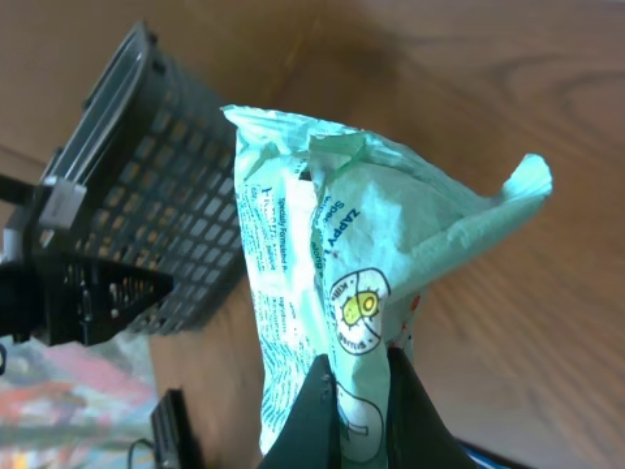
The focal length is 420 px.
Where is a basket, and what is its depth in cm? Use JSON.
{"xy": [147, 151], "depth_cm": 48.6}
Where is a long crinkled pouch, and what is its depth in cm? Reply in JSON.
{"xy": [361, 222], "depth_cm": 8.4}
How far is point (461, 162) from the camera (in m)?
0.46
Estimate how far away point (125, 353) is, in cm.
103.1
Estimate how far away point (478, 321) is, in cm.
38.1
